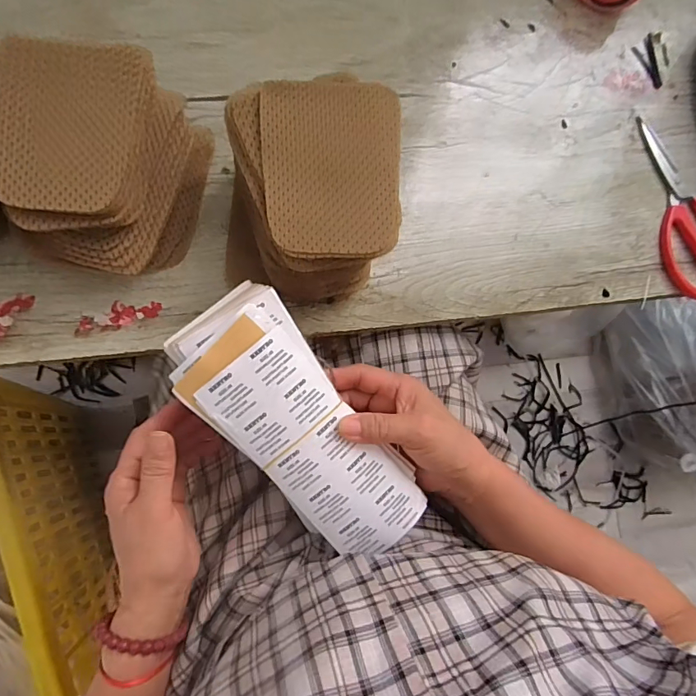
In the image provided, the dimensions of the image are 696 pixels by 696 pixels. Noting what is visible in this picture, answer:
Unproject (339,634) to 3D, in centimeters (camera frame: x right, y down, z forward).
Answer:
(-0.4, 14.9, 22.1)

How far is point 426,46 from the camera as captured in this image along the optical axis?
46.1 cm

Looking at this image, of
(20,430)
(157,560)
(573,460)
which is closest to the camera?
(157,560)

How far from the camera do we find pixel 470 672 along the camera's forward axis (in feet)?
0.67

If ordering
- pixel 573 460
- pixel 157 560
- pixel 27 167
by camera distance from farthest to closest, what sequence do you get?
pixel 573 460 > pixel 27 167 > pixel 157 560

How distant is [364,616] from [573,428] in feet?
2.88

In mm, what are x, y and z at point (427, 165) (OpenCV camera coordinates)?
(73, -162, 434)

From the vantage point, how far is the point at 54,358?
36.4 centimetres

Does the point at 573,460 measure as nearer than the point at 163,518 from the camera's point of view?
No

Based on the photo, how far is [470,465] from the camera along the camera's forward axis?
33.3cm

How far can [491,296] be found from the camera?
42.3 centimetres

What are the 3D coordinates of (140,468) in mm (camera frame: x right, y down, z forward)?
(-140, 84, 303)

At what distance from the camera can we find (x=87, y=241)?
33.6cm

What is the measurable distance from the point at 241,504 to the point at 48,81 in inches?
12.98

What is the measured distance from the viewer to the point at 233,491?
36.3 centimetres

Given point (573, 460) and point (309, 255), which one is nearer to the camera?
point (309, 255)

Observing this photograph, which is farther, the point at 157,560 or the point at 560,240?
the point at 560,240

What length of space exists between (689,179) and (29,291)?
0.61 meters

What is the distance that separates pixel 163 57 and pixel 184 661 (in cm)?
48.2

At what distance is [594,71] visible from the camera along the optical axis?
0.48 meters

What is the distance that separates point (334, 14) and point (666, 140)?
34.6 cm

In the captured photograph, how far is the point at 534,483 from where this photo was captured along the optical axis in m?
0.94

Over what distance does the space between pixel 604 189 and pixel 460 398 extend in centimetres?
24.7
